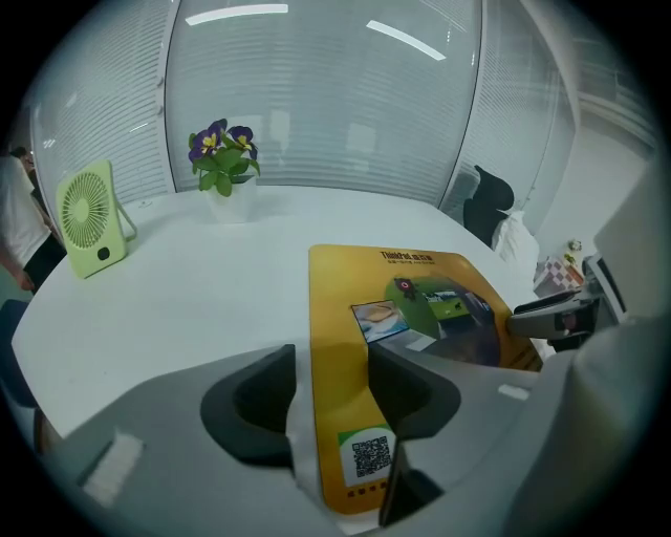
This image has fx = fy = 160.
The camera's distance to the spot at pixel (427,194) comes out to 58.9 cm.
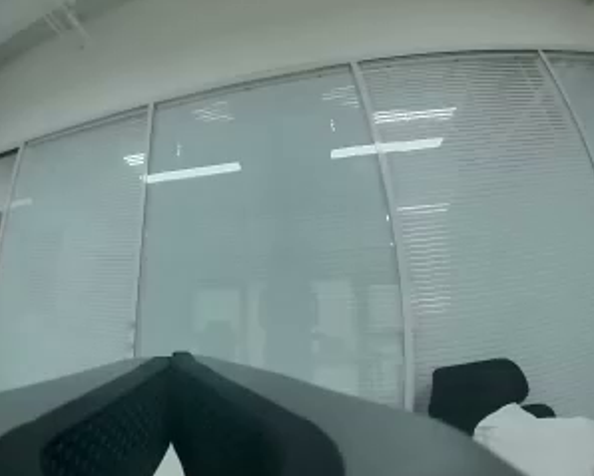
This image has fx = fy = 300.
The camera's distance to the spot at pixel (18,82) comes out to 154.0 cm.
